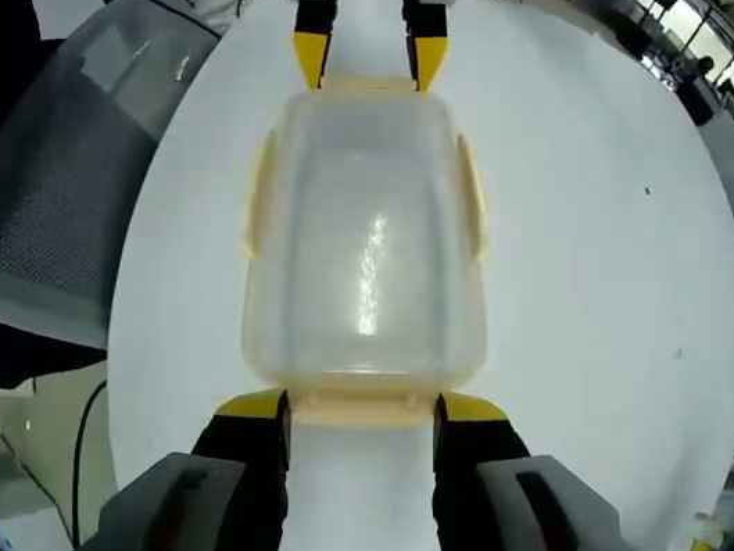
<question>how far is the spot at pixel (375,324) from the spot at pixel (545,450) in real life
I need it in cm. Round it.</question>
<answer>18 cm</answer>
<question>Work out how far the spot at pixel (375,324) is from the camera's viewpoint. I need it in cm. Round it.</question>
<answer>17 cm</answer>
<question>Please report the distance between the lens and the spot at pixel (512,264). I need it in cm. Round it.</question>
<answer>21 cm</answer>
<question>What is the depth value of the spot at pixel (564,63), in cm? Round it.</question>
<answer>29 cm</answer>
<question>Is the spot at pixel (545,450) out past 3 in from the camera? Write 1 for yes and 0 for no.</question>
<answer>1</answer>
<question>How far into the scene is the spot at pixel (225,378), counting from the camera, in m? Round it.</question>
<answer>0.18 m</answer>
